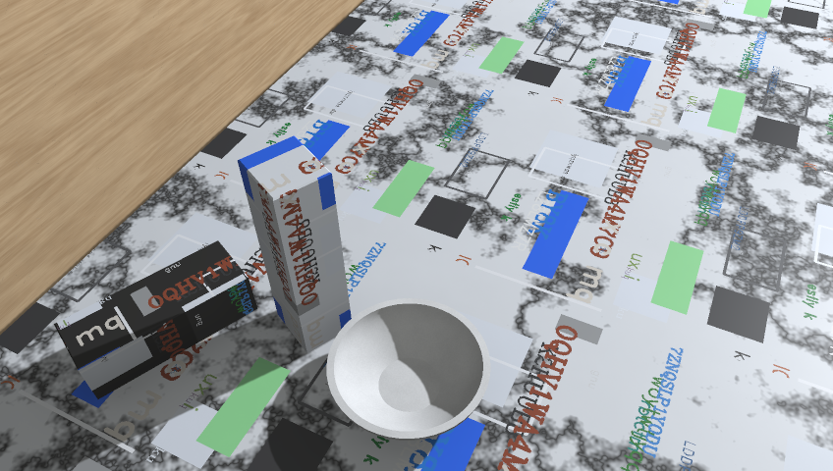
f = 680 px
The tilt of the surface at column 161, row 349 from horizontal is 90 deg.
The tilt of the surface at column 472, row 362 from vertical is 42 deg.
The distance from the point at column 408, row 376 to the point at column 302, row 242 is 10.9 centimetres.
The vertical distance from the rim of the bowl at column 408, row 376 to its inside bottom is 2.3 centimetres.
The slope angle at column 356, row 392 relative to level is 37 deg.
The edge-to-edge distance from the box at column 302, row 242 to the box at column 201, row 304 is 1.4 centimetres.
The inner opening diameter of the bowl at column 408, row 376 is 8.4 centimetres.
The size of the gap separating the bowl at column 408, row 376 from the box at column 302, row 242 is 1.0 centimetres.
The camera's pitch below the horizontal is 47 deg.
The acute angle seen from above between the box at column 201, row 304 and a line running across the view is 38 deg.
